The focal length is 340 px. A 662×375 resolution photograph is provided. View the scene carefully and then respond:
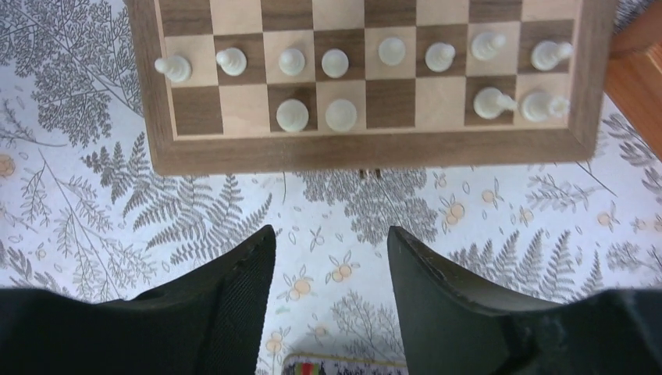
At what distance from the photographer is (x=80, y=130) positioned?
24.6cm

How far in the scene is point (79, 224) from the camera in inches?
10.33

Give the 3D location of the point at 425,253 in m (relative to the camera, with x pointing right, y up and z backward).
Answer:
(0.029, -0.019, -0.106)

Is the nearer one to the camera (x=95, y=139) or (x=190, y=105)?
(x=190, y=105)

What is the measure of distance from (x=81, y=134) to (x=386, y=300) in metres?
0.262

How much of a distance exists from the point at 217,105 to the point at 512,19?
0.186 metres

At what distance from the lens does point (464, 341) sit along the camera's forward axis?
6.4 cm

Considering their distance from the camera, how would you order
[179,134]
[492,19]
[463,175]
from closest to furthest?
1. [492,19]
2. [179,134]
3. [463,175]

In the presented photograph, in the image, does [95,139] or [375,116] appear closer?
[375,116]

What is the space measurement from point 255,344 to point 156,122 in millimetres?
168

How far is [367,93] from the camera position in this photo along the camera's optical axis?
20.9cm

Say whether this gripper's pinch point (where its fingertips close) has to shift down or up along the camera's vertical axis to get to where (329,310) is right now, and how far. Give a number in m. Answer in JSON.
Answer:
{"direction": "down", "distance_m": 0.078}

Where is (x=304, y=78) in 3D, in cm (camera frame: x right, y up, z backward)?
(-1.9, 7.0, -20.8)

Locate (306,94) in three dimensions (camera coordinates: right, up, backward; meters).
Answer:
(-0.017, 0.060, -0.211)

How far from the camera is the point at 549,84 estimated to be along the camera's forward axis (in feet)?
0.669

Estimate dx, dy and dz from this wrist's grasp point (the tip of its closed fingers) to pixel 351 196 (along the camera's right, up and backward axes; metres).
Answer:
(0.014, 0.015, -0.101)

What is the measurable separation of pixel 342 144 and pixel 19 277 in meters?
0.288

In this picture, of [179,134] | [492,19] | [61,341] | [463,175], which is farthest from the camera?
[463,175]

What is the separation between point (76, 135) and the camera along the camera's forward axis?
0.247 meters

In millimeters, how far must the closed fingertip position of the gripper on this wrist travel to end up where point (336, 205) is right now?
103

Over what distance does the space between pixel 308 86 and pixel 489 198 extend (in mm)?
152

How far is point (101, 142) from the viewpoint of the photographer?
24.8 cm

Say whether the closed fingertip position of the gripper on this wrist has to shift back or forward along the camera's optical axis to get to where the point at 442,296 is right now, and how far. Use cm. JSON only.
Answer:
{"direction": "back", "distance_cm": 7.3}

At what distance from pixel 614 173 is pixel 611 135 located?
2.8 centimetres

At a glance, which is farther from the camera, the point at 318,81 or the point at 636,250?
the point at 636,250

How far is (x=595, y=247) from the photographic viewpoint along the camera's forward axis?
25.2 cm

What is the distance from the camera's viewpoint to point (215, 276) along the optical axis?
0.283 ft
